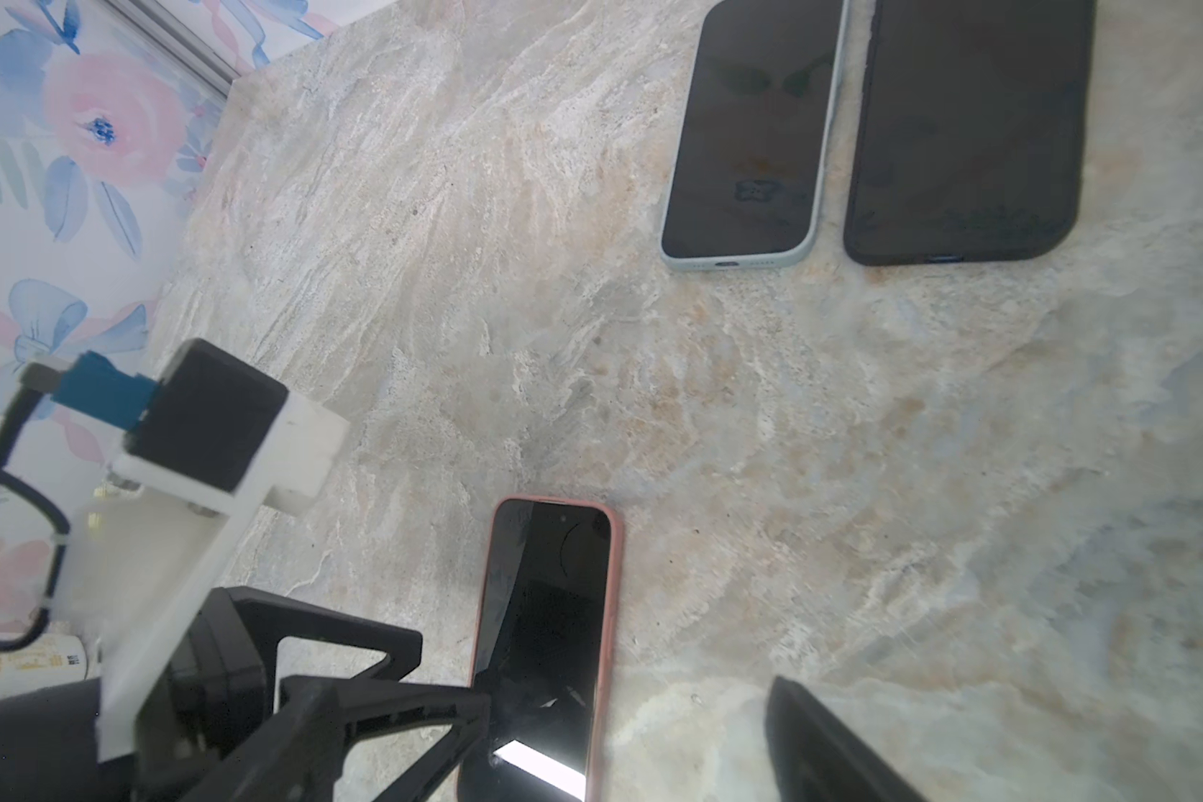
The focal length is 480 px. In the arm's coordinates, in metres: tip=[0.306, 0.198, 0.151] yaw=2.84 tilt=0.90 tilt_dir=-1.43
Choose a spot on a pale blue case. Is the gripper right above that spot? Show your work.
Pale blue case: at (751, 135)
Going straight down, the gripper lands at: (702, 649)
Error right in the image ≈ 0.051 m
Error up in the image ≈ 0.225 m
Image right, in the arm's axes = (cos(yaw), sin(yaw)) = (cos(2.84), sin(2.84)) = (-0.955, 0.297)
Image up, in the arm's axes = (-sin(yaw), cos(yaw)) = (-0.297, -0.955)
Move = error right · image right + error up · image up = 0.051 · (-0.955, 0.297) + 0.225 · (-0.297, -0.955) = (-0.116, -0.200) m
New position = tip + move = (0.306, 0.198) + (-0.116, -0.200) = (0.190, -0.002) m
Distance to move = √((-0.116)² + (-0.200)²) = 0.231 m
Lined up (within 0.02 m)? 0.231 ≥ 0.02, so no
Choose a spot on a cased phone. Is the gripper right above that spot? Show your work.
Cased phone: at (542, 657)
Going straight down, the gripper lands at: (702, 649)
Error right in the image ≈ -0.076 m
Error up in the image ≈ -0.005 m
Image right, in the arm's axes = (cos(yaw), sin(yaw)) = (cos(2.84), sin(2.84)) = (-0.955, 0.297)
Image up, in the arm's axes = (-sin(yaw), cos(yaw)) = (-0.297, -0.955)
Move = error right · image right + error up · image up = -0.076 · (-0.955, 0.297) + (-0.005) · (-0.297, -0.955) = (0.074, -0.018) m
New position = tip + move = (0.306, 0.198) + (0.074, -0.018) = (0.380, 0.180) m
Distance to move = √(0.074² + (-0.018)²) = 0.076 m
Lined up (within 0.02 m)? 0.076 ≥ 0.02, so no
